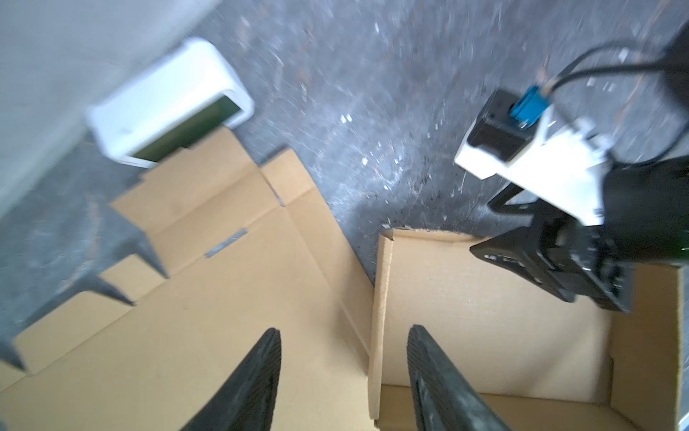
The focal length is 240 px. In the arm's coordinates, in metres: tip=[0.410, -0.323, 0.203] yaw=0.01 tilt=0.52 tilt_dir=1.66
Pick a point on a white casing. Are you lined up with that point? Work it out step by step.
White casing: pixel (168, 108)
Where the gripper would land: (348, 258)
Gap right in the image ≈ -0.163 m
Gap up in the image ≈ 0.139 m
Image right, in the arm's axes = (cos(yaw), sin(yaw)) = (cos(0.01), sin(0.01)) = (1.000, 0.010)
Image up, in the arm's axes = (-sin(yaw), cos(yaw)) = (-0.010, 1.000)
Move = gap right × image right + gap up × image up = -0.163 × (1.000, 0.010) + 0.139 × (-0.010, 1.000) = (-0.164, 0.137) m
New position = tip + move = (0.410, -0.323) + (-0.164, 0.137) = (0.246, -0.186) m
Distance to move = √((-0.164)² + 0.137²) = 0.214 m
Lined up (within 0.02 m)? 0.214 ≥ 0.02, so no
